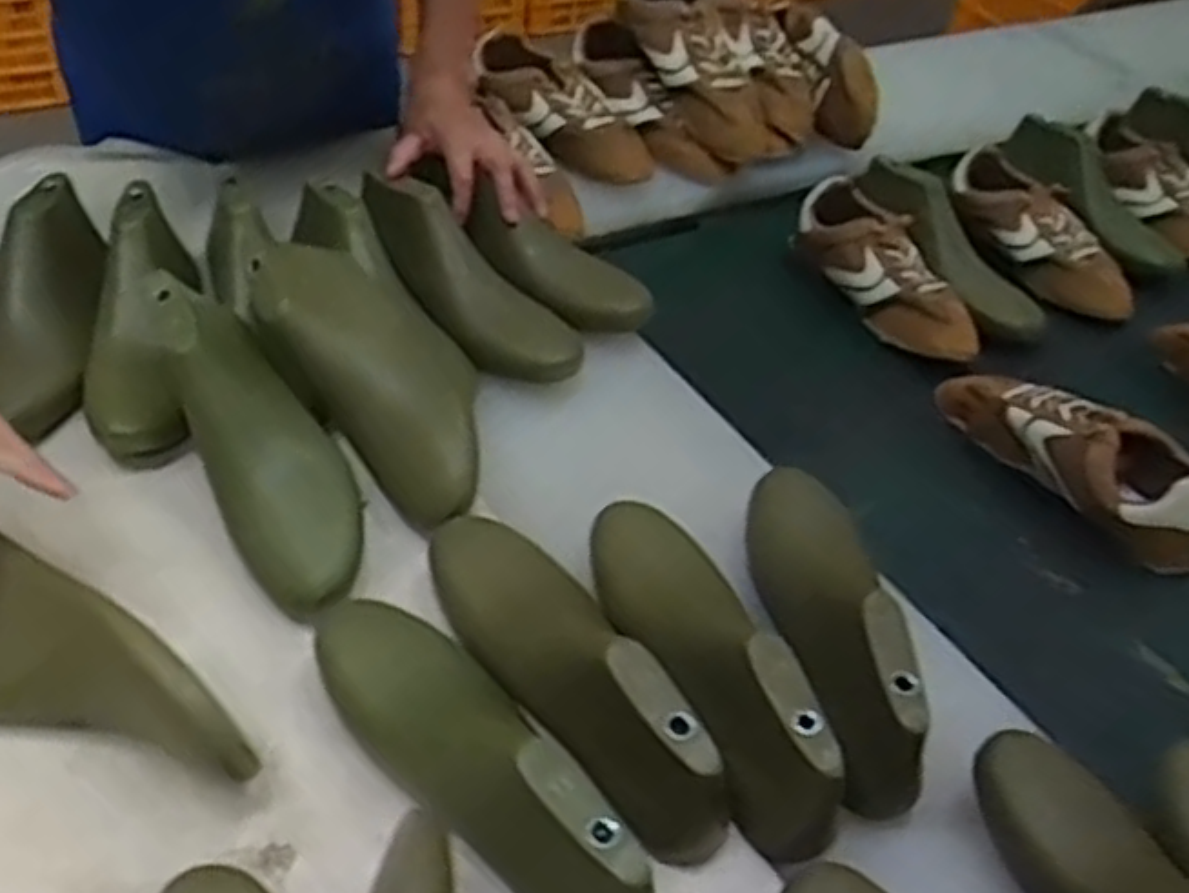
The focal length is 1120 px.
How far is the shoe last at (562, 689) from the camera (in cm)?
67.8
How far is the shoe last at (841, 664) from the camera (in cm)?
72.8
